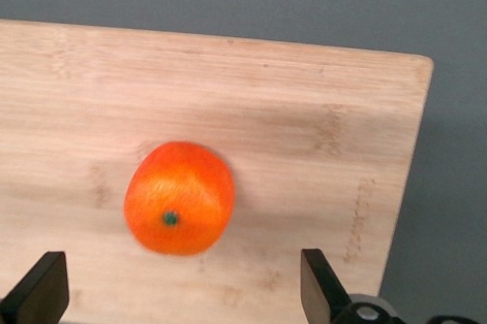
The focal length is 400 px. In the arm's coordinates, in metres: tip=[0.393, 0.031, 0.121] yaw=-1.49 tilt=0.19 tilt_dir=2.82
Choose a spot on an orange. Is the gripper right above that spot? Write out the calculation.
Orange: pixel (181, 192)
Going straight down, the gripper lands at: (200, 206)
Gap right in the picture: about -0.010 m
Gap up in the picture: about 0.008 m
Picture right, in the arm's axes = (cos(yaw), sin(yaw)) = (cos(-1.49), sin(-1.49)) = (0.081, -0.997)
Picture up, in the arm's axes = (-sin(yaw), cos(yaw)) = (0.997, 0.081)
Move = gap right * picture right + gap up * picture up = -0.010 * (0.081, -0.997) + 0.008 * (0.997, 0.081) = (0.007, 0.011) m
Goal = tip + move = (0.393, 0.031) + (0.007, 0.011) = (0.400, 0.042) m
Length of the move = sqrt(0.007^2 + 0.011^2) = 0.013 m
Lined up (within 0.02 m)? 0.013 < 0.02, so yes
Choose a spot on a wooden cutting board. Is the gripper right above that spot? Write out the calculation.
Wooden cutting board: pixel (55, 109)
Going straight down, the gripper lands at: (200, 206)
Gap right in the picture: about -0.105 m
Gap up in the picture: about 0.044 m
Picture right, in the arm's axes = (cos(yaw), sin(yaw)) = (cos(-1.49), sin(-1.49)) = (0.081, -0.997)
Picture up, in the arm's axes = (-sin(yaw), cos(yaw)) = (0.997, 0.081)
Move = gap right * picture right + gap up * picture up = -0.105 * (0.081, -0.997) + 0.044 * (0.997, 0.081) = (0.035, 0.108) m
Goal = tip + move = (0.393, 0.031) + (0.035, 0.108) = (0.428, 0.139) m
Length of the move = sqrt(0.035^2 + 0.108^2) = 0.114 m
Lined up (within 0.02 m)? 0.114 >= 0.02, so no
